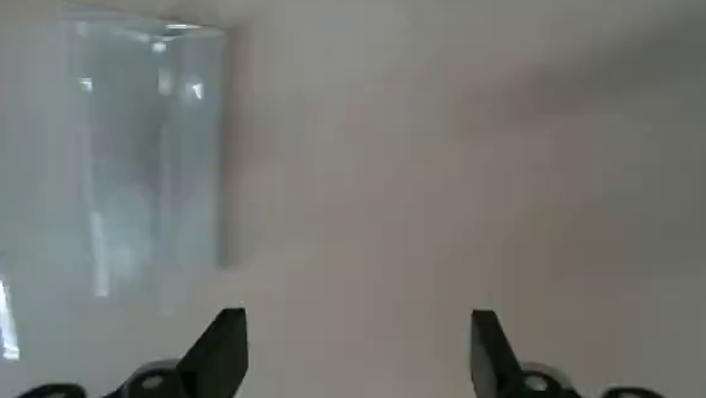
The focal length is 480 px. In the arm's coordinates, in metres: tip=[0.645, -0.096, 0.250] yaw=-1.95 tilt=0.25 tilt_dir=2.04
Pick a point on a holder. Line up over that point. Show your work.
Holder: at (148, 164)
Going straight down, the gripper lands at: (432, 136)
Gap right in the picture ≈ -0.260 m
Gap up in the picture ≈ -0.034 m
Picture right, in the arm's axes = (cos(yaw), sin(yaw)) = (cos(-1.95), sin(-1.95)) = (-0.370, -0.929)
Picture up, in the arm's axes = (-sin(yaw), cos(yaw)) = (0.929, -0.370)
Move = gap right × picture right + gap up × picture up = -0.260 × (-0.370, -0.929) + (-0.034) × (0.929, -0.370) = (0.065, 0.254) m
Goal = tip + move = (0.645, -0.096) + (0.065, 0.254) = (0.710, 0.158) m
Length of the move = √(0.065² + 0.254²) = 0.262 m
Lined up already (within 0.02 m)? 0.262 ≥ 0.02, so no
